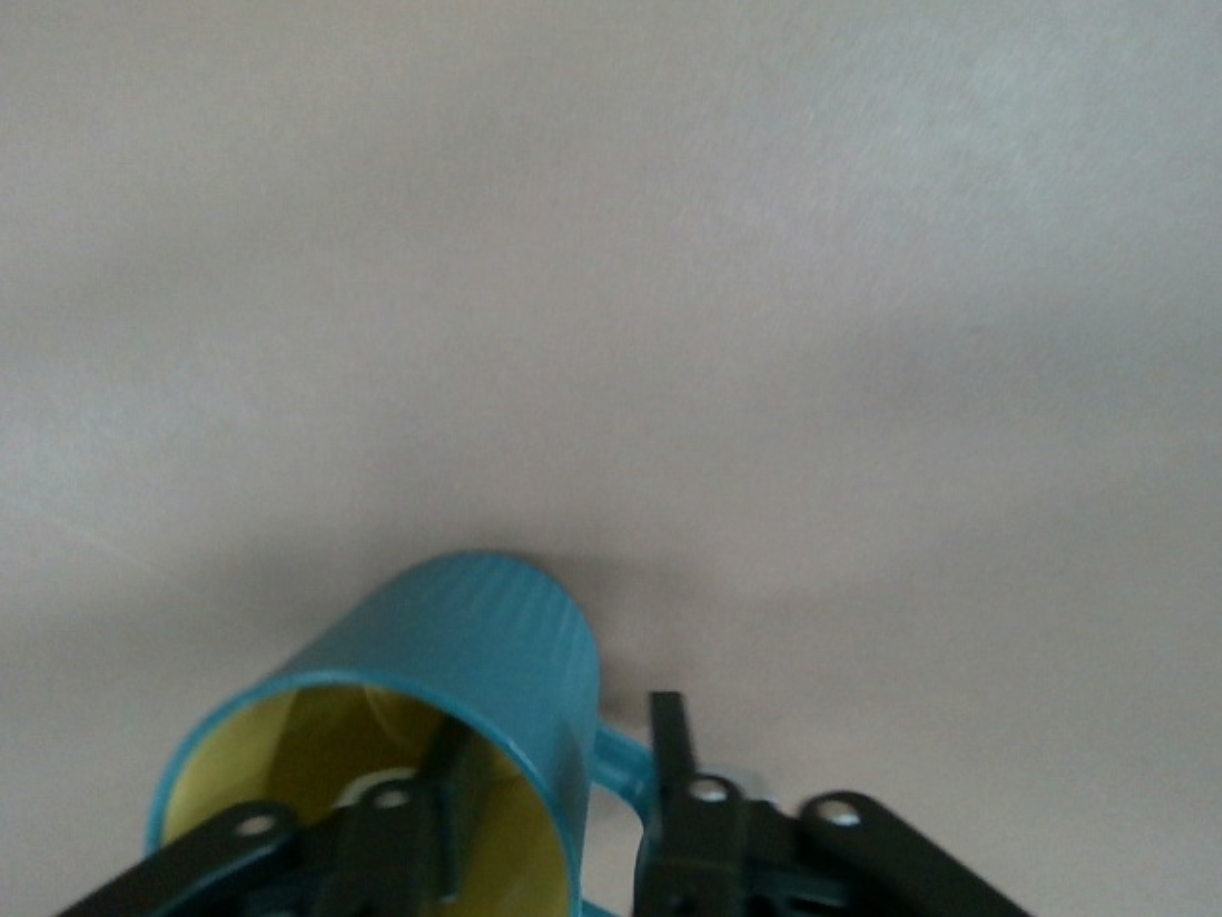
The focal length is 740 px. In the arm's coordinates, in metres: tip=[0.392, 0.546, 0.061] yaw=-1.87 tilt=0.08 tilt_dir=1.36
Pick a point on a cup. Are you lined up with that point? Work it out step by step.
Cup: pixel (487, 640)
Spot straight below the gripper: (567, 730)
Offset right in the image ≈ -0.015 m
Offset up in the image ≈ 0.022 m
Image right, in the arm's axes = (cos(yaw), sin(yaw)) = (cos(-1.87), sin(-1.87)) = (-0.295, -0.956)
Image up, in the arm's axes = (-sin(yaw), cos(yaw)) = (0.956, -0.295)
Move = offset right × image right + offset up × image up = -0.015 × (-0.295, -0.956) + 0.022 × (0.956, -0.295) = (0.025, 0.008) m
Goal = tip + move = (0.392, 0.546) + (0.025, 0.008) = (0.417, 0.554) m
Distance to move = √(0.025² + 0.008²) = 0.026 m
Lined up (within 0.02 m)? 0.026 ≥ 0.02, so no
